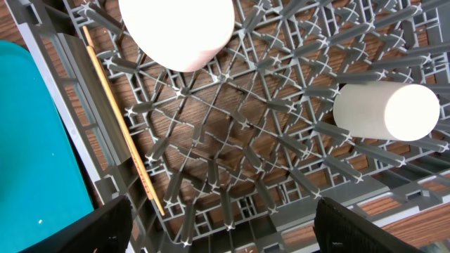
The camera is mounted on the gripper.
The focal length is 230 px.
Would the small cup make it through a 100 mm-wide passage? Yes.
Along the viewing direction, how far away is the small cup? 224 mm.
